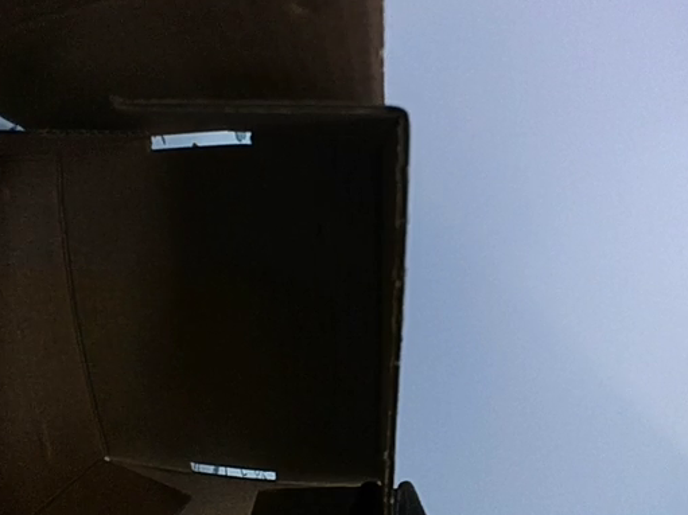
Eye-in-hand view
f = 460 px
**distance from the spot at pixel x=451, y=42 to the spot at pixel x=453, y=120?
1) 12 mm 2) 58 mm 3) 27 mm 4) 124 mm**
4)

**Estimate the camera's range to the spot at pixel x=683, y=63.
1) 321 mm 2) 520 mm**
2)

**Distance from camera to the spot at pixel x=490, y=395: does it exceed 1000 mm?
1) No 2) Yes**
1)

**Where along the depth axis is the spot at pixel x=451, y=42, counting from the camera?
1) 1190 mm 2) 605 mm 3) 2340 mm**
2)

**Estimate how far from the lens the spot at pixel x=661, y=417 is.
1) 515 mm 2) 237 mm 3) 350 mm**
1)

